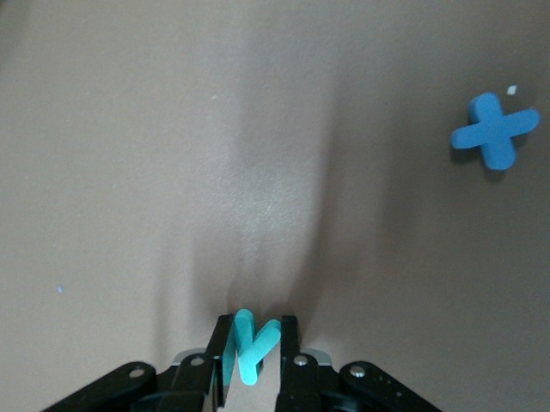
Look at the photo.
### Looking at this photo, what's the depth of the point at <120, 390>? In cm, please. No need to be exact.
The camera is 10cm from the point at <120, 390>.

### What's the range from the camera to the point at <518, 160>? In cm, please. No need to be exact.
13cm, roughly.

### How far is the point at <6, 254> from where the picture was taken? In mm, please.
172mm.

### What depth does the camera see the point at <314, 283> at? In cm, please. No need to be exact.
Its depth is about 15cm.

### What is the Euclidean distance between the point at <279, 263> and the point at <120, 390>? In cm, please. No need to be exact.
Roughly 8cm.

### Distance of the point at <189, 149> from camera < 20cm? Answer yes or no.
yes

